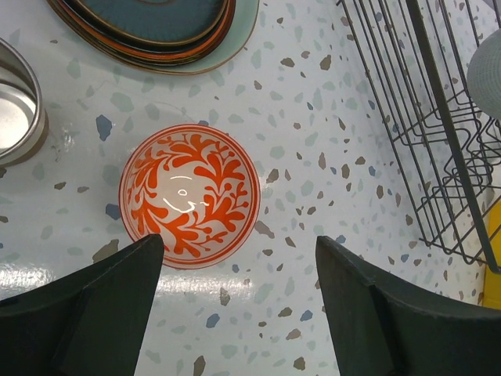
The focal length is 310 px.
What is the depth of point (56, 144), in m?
0.246
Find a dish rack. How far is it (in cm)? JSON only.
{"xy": [456, 207], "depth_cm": 52.0}
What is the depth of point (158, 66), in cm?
25.8
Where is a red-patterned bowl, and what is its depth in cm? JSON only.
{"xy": [190, 191], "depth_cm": 28.5}
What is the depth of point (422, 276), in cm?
47.4
